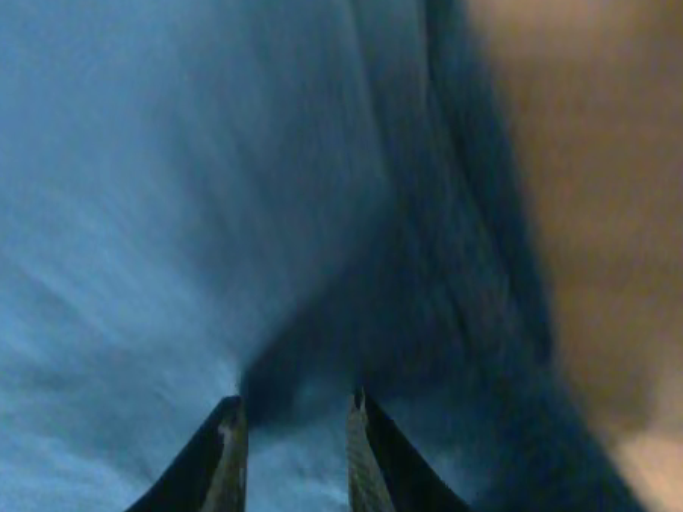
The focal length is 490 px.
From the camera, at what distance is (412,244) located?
3.99 inches

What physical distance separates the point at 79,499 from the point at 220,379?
0.061 m

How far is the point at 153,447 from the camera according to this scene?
0.122 metres

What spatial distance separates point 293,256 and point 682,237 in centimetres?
7.3

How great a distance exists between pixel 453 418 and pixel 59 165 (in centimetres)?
10.7

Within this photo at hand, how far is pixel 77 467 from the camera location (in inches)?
5.01

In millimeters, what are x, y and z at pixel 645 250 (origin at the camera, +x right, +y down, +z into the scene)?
(57, -1, 97)

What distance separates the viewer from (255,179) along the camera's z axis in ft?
0.344

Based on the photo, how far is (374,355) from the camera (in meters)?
0.106

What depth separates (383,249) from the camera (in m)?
0.102

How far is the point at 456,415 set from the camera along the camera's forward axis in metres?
0.105

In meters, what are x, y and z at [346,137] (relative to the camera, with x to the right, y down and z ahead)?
(0.001, -0.024, 0.101)

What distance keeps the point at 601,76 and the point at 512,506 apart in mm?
88

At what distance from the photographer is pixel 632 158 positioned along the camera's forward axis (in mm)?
95

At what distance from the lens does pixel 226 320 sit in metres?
0.111

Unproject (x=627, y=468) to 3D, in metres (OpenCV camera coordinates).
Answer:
(0.057, 0.043, 0.105)

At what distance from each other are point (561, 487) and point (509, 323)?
1.44 inches

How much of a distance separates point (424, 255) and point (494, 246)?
1.3cm
